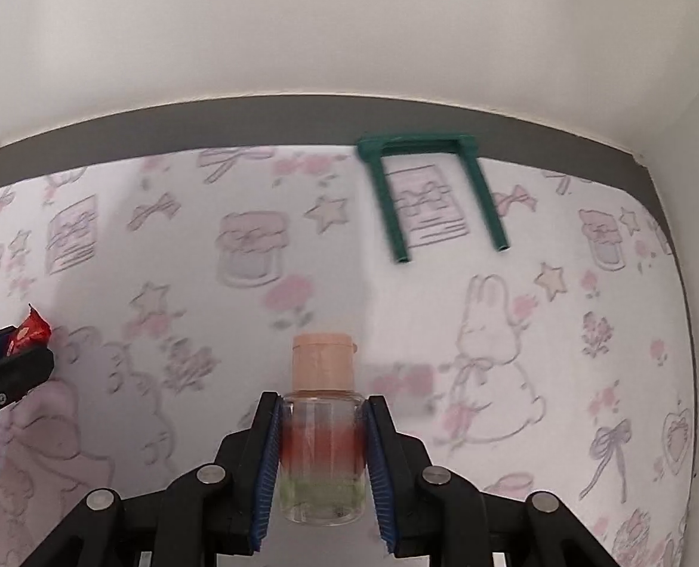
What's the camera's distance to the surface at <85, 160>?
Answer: 204 millimetres
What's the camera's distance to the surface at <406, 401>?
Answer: 158 millimetres
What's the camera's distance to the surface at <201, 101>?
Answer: 222 millimetres
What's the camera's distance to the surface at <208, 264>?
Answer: 178 millimetres
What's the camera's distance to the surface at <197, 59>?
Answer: 215 millimetres
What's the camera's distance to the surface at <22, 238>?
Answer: 180 millimetres
